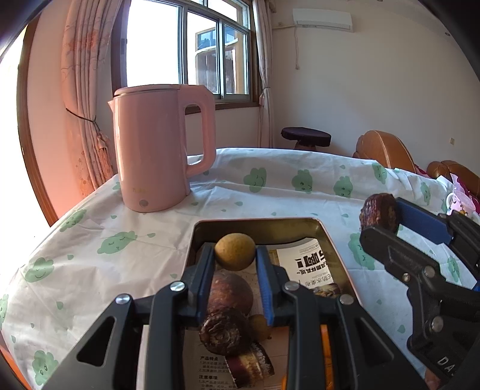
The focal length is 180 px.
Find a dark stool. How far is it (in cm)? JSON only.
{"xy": [307, 138], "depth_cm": 178.4}
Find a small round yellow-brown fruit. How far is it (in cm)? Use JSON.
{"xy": [235, 248], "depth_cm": 11.0}
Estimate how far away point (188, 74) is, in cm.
116.5
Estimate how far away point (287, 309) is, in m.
0.07
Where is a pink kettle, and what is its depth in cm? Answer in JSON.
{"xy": [149, 114], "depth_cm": 22.9}
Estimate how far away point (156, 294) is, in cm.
6.9
